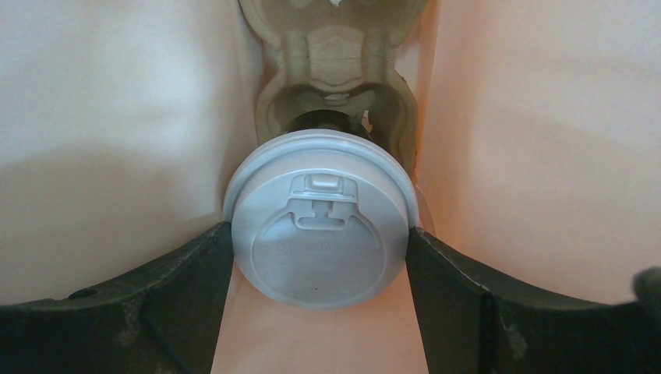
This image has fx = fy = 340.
Operator: In the real world, how wide is the white lid at x=319, y=206? Measure in cm.
Robot: 7.7 cm
